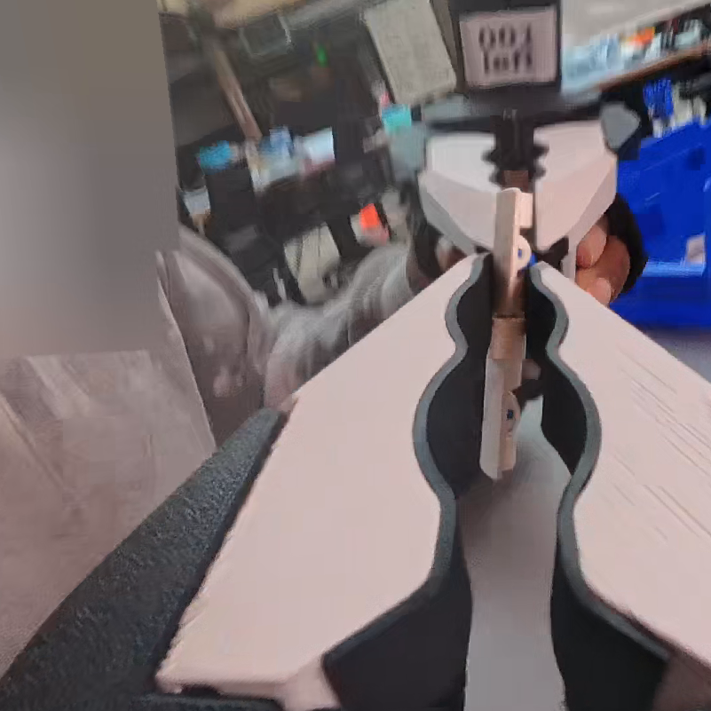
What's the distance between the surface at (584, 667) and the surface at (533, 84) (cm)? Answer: About 27 centimetres.
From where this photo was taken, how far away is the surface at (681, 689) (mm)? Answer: 61 millimetres or so.
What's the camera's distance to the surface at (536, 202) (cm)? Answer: The surface at (536, 202) sits about 19 centimetres away.
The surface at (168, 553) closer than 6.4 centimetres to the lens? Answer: nope
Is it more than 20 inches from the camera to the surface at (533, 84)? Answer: nope
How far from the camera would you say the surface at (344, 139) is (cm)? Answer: Approximately 481 centimetres.
